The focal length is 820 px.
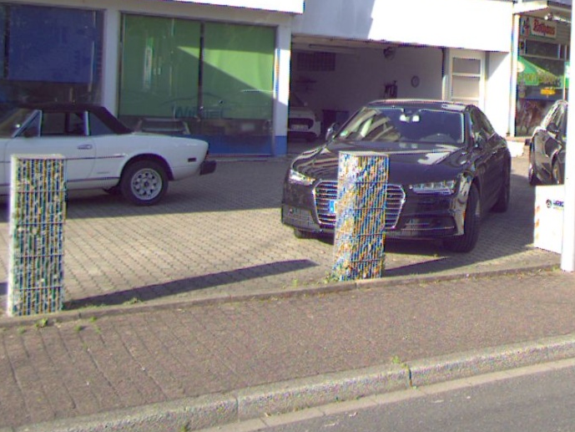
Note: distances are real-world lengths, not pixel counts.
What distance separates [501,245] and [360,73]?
17598mm

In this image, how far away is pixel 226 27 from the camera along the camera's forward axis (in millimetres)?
17760

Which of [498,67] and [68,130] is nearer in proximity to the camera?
[68,130]

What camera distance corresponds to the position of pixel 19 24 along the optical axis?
1624 centimetres

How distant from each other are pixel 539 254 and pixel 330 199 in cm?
210

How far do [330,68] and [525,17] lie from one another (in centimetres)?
728

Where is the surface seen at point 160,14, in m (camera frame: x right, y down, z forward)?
(-2.57, -3.99, 17.23)

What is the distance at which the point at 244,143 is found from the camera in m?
18.2

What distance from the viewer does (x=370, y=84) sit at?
81.2 ft

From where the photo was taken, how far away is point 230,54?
17.9 m

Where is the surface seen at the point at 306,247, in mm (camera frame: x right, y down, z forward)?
(201, 289, 7993)

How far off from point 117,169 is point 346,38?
42.7 ft

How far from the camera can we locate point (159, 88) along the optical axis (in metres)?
17.4

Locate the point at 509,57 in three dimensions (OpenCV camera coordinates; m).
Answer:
(5.78, -3.95, 20.66)

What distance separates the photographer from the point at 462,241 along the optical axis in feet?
26.1

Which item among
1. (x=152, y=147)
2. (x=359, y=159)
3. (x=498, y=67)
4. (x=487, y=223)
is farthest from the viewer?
(x=498, y=67)

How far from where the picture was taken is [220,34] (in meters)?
17.8

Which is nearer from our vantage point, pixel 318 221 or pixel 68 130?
pixel 318 221

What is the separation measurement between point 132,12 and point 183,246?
10160 mm

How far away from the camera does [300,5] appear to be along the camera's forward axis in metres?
18.3

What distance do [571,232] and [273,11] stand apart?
1181 cm

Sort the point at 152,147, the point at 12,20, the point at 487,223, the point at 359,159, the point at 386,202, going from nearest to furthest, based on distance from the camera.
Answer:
the point at 359,159 < the point at 386,202 < the point at 487,223 < the point at 152,147 < the point at 12,20

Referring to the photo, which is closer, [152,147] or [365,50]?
[152,147]
